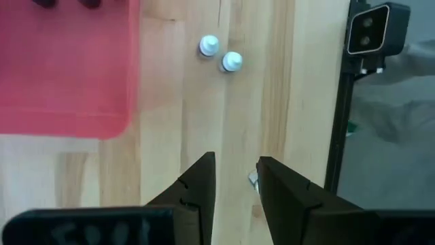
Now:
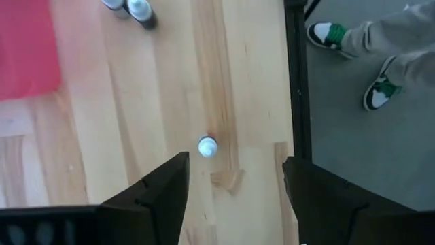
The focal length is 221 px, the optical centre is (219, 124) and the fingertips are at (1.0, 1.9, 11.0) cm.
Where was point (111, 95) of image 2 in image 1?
[180, 127]
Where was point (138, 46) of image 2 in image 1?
[213, 86]
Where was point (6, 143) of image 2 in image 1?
[70, 159]
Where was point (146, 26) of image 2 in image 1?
[225, 72]
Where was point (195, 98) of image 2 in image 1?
[253, 141]
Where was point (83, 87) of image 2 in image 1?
[155, 118]
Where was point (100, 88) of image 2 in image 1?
[170, 120]
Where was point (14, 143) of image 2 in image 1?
[78, 160]
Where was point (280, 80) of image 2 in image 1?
[324, 132]
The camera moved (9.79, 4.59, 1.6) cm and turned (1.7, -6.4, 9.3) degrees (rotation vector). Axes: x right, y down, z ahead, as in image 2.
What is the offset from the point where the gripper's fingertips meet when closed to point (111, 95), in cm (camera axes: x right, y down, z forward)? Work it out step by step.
Match in image 1: (180, 127)
Lens distortion: small
Corrected for the turn = (180, 127) rotated by (-1.7, 6.4, -9.3) degrees = (206, 138)
Shift in x = 206 - 111 = 95 px
Pixels from centre = 206 - 219 = -13 px
Depth = (focal length * move right - pixels from centre * move ahead) / shift = (221 * 9.79 - (-13) * 1.6) / 95 = (2163.59 - (-20.8)) / 95 = 2184.39 / 95 = 23.0 cm
Right of the camera = (x - centre x) * depth / focal length = (111 - 219) * 23.0 / 221 = -11.2 cm
Down from the camera = (y - centre y) * depth / focal length = (95 - 124) * 23.0 / 221 = -3.0 cm
From the fingertips = (right, down, depth) - fingertips = (-11.2, -3.0, 23.0) - (1.0, 1.9, 11.0) = (-12.2, -4.9, 12.0) cm
Is that point where the fingertips would close? no
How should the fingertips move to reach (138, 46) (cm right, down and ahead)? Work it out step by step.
Match in image 1: (213, 86)
Lens distortion: small
Corrected for the turn = (213, 86) rotated by (-1.7, 6.4, -9.3) degrees = (232, 92)
Shift in x = 232 - 138 = 94 px
Pixels from centre = 232 - 219 = 13 px
Depth = (focal length * move right - pixels from centre * move ahead) / shift = (221 * 9.79 - 13 * 1.6) / 94 = (2163.59 - 20.8) / 94 = 2142.79 / 94 = 22.8 cm
Right of the camera = (x - centre x) * depth / focal length = (138 - 219) * 22.8 / 221 = -8.4 cm
Down from the camera = (y - centre y) * depth / focal length = (46 - 124) * 22.8 / 221 = -8.0 cm
From the fingertips = (right, down, depth) - fingertips = (-8.4, -8.0, 22.8) - (1.0, 1.9, 11.0) = (-9.4, -9.9, 11.8) cm
Is that point where the fingertips would close? no
